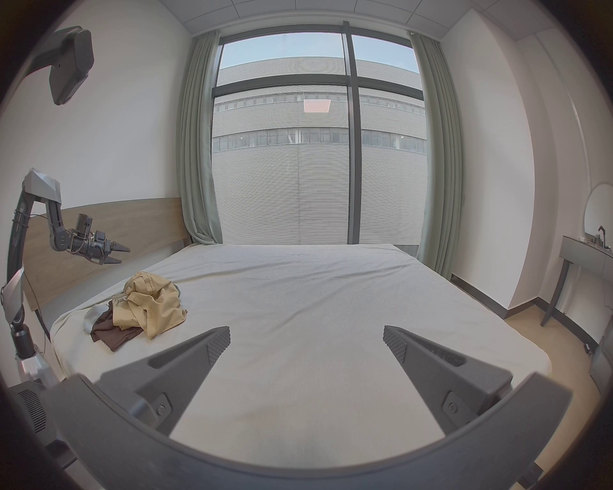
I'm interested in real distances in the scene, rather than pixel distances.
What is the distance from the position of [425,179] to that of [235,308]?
1862 mm

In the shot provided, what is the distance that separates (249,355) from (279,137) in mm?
1648

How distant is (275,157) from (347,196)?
0.77 meters

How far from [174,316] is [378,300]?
30.35 inches

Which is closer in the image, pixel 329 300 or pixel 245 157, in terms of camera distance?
pixel 329 300

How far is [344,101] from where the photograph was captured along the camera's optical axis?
1.29 metres

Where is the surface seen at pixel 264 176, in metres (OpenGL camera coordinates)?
(-0.391, 0.653, -1.465)

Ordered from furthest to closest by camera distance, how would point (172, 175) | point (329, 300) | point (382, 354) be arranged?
point (172, 175) > point (329, 300) > point (382, 354)

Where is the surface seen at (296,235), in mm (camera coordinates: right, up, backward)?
(-100, 95, -1617)

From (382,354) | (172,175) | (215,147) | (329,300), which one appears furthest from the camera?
(215,147)

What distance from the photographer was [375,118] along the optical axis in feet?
4.07

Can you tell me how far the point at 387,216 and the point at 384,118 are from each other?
0.95 metres

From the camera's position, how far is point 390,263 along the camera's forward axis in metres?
1.00

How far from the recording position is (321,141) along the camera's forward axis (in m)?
1.40

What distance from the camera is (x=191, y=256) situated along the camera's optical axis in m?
1.14

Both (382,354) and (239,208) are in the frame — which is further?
(239,208)

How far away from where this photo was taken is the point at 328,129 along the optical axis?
53.82 inches

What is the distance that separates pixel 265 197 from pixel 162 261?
104.6cm

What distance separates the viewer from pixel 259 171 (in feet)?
4.76

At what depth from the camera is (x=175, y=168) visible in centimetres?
124.8

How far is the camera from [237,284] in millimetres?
755

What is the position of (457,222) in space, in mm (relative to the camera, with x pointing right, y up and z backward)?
(1504, 231, -1267)
